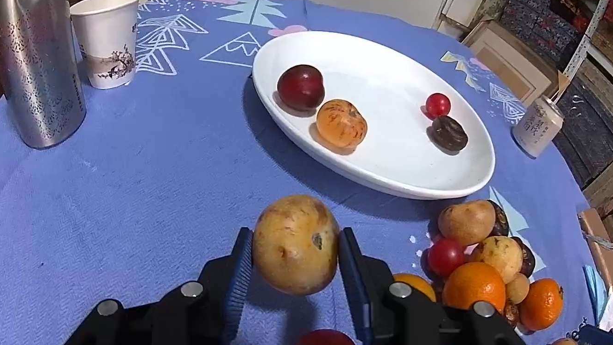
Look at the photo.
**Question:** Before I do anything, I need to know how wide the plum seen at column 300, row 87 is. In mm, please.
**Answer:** Best guess: 40 mm.

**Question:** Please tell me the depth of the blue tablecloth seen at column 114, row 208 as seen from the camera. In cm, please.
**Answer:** Estimated at 15.6 cm.

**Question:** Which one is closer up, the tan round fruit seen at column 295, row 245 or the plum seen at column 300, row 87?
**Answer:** That's the tan round fruit.

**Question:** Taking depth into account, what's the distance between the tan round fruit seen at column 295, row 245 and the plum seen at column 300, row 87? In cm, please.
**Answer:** Estimated: 15.2 cm.

